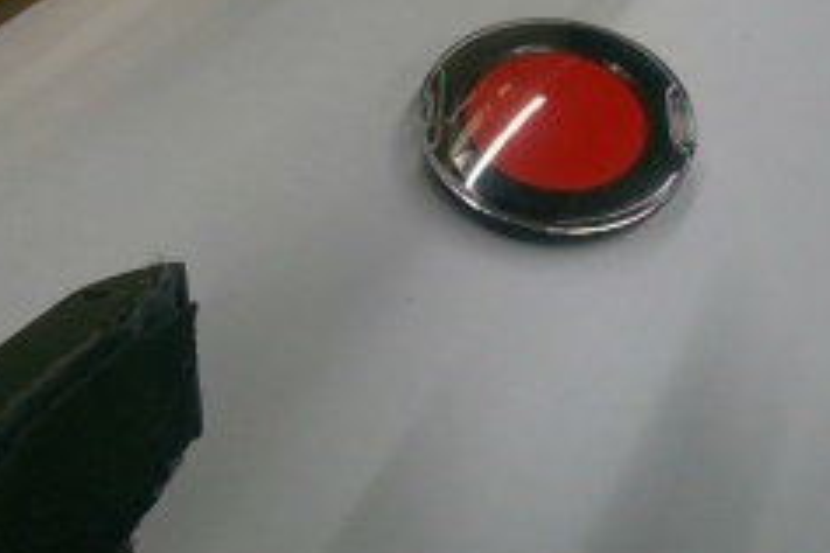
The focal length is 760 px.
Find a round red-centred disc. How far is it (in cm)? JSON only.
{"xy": [558, 124], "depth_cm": 17.1}
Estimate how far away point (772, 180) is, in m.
0.174
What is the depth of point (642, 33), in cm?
20.1
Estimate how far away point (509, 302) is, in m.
0.153
